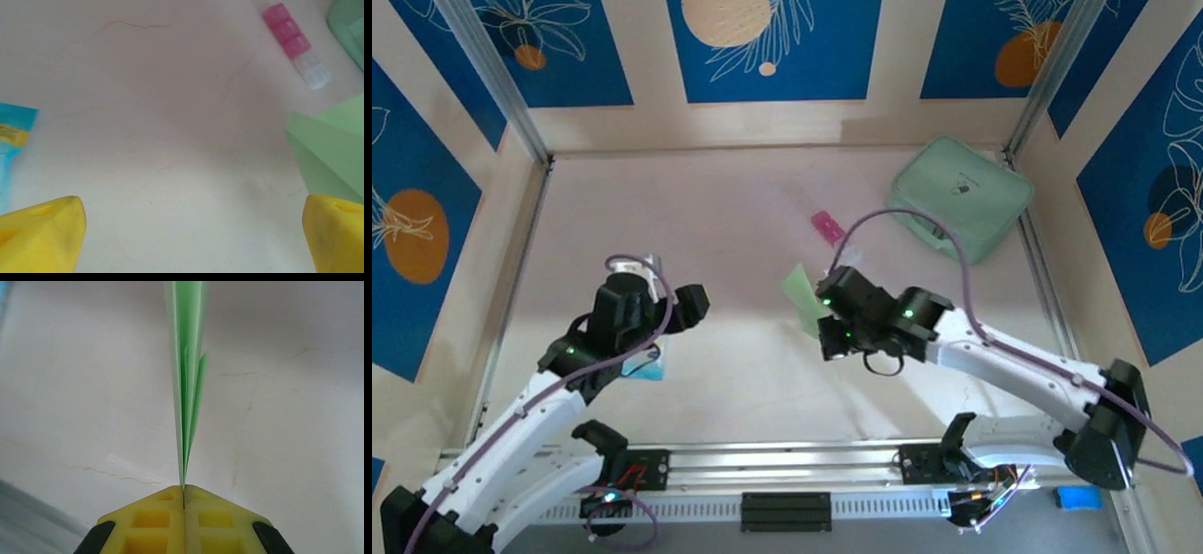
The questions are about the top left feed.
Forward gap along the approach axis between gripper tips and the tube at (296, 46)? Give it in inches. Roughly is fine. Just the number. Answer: 14
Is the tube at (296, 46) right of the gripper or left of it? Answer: right
